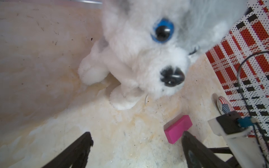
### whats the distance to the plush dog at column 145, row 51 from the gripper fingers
0.077 m from the fingertips.

